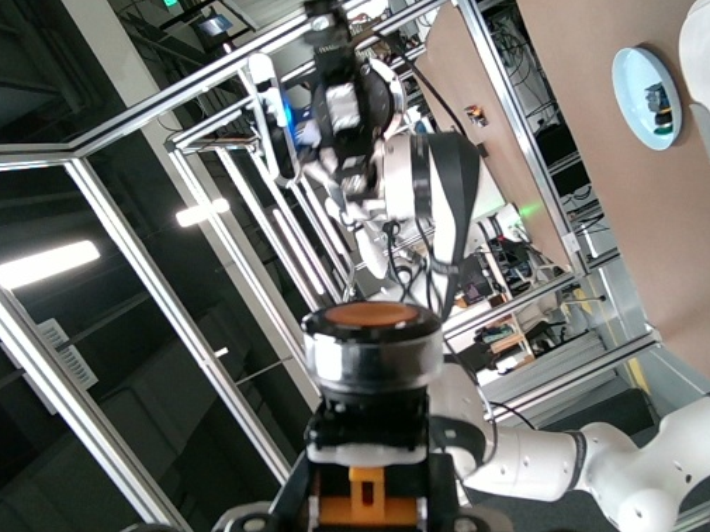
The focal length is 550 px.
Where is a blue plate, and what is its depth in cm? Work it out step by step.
Position in the image: (639, 69)
Opposite edges: (631, 47), (664, 148)
Size in pixels = sqrt((664 - 631)^2 + (148 - 47)^2) = 106 px
True size: about 17.6 cm
Depth = focal length * true size / size in pixels = 550 * 17.6 / 106 = 91.3 cm
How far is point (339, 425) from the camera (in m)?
0.13
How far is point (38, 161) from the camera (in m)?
1.25
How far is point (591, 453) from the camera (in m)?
0.91
